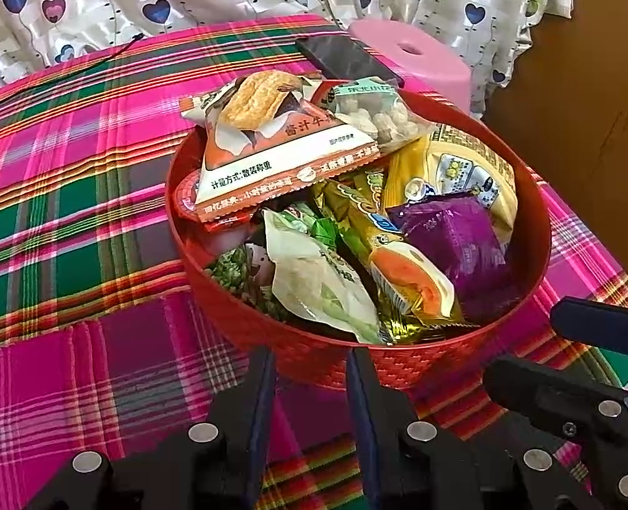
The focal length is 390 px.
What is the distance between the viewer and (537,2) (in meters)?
0.654

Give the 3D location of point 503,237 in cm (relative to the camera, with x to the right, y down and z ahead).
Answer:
(10.2, -1.0, 18.9)

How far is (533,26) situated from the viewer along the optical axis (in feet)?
2.419

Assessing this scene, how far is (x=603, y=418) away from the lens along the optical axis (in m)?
0.073

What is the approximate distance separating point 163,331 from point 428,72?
564 mm

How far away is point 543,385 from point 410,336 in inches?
2.42

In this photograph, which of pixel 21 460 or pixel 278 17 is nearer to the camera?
pixel 21 460

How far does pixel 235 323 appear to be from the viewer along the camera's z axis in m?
0.157

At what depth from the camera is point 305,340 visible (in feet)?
0.453

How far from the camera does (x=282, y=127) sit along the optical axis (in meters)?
0.169

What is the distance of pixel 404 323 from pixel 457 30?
33.03 inches

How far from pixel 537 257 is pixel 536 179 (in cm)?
16.4

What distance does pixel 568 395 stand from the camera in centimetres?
9.1

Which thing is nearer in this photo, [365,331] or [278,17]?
[365,331]

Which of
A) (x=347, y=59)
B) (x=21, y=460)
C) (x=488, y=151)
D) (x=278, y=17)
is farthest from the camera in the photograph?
(x=278, y=17)

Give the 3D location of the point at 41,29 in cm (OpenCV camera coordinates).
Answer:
(-42.9, -36.2, 41.6)

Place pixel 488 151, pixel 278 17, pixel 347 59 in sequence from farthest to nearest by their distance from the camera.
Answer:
pixel 278 17, pixel 347 59, pixel 488 151

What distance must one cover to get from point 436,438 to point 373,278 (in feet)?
0.324

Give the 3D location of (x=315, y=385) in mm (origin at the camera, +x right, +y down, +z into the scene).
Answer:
(1, 61, 173)

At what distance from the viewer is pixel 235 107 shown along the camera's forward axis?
174 mm

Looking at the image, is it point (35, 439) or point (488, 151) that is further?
point (488, 151)

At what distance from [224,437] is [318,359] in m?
0.075

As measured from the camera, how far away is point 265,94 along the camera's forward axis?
0.173 m
